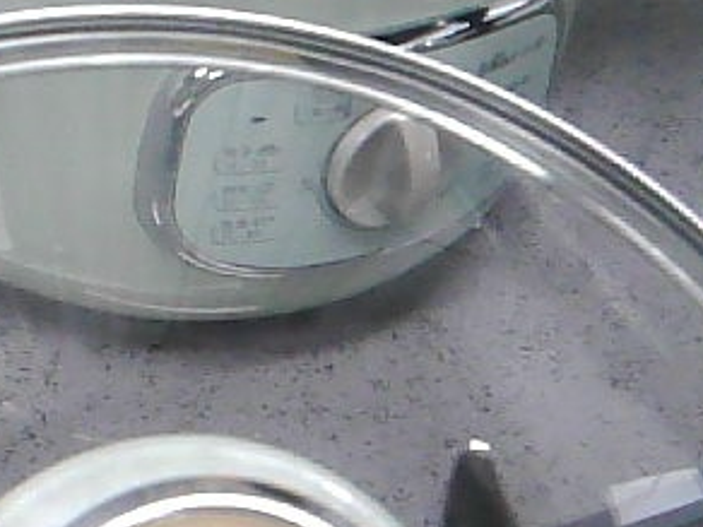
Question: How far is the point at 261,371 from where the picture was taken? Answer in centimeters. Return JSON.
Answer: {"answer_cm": 36.0}

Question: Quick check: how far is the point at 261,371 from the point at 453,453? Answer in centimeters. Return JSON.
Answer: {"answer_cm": 6.3}

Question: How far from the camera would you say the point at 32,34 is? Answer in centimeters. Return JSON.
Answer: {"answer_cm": 17.5}

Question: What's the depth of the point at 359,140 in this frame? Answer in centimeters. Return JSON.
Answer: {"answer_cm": 29.1}

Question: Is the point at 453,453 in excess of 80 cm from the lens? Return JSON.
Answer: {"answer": false}

